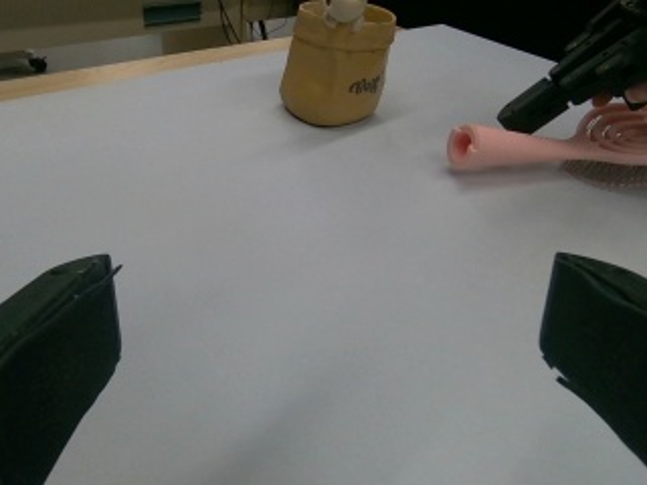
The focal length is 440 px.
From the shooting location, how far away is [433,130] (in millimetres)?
377

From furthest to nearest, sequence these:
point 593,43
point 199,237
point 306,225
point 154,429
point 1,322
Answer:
point 593,43, point 306,225, point 199,237, point 154,429, point 1,322

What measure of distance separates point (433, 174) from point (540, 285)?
11.1cm

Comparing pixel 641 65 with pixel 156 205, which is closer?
pixel 156 205

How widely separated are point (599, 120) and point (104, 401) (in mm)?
381

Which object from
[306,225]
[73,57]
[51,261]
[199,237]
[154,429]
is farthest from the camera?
[73,57]

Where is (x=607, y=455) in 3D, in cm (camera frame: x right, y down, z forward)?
(10.4, 7.9, 17.1)

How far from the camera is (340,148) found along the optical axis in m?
0.329

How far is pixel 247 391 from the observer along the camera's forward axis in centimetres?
16.6

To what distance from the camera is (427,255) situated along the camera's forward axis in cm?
24.7

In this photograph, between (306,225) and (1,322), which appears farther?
(306,225)

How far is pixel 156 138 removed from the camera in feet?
0.993

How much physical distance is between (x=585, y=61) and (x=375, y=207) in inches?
6.94

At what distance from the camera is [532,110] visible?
1.035ft

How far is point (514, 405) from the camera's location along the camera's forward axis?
7.14 inches

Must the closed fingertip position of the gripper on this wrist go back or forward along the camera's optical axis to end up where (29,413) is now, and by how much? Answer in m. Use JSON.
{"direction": "back", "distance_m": 0.056}

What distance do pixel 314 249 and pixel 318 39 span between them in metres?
0.166

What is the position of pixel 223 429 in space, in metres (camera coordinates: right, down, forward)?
(-0.036, 0.066, 0.153)

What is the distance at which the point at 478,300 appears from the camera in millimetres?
226

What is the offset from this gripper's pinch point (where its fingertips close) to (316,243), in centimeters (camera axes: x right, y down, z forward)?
(-0.3, -0.7, 12.6)

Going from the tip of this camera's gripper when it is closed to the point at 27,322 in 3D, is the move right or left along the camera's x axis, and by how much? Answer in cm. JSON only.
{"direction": "left", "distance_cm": 4.1}

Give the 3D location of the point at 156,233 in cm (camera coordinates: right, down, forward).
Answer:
(-8.9, -0.5, 22.6)

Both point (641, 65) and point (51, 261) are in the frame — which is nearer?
point (51, 261)

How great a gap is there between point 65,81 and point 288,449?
0.400 m

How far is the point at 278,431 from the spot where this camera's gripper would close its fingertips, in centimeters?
7.5

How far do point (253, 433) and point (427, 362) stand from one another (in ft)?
0.261

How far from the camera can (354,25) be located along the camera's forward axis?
30.3cm
